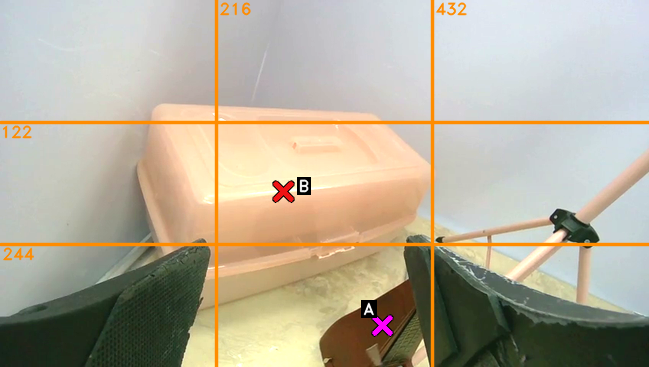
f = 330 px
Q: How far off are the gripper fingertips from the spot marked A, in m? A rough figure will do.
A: 0.26
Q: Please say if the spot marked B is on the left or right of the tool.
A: left
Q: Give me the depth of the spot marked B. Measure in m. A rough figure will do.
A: 0.37
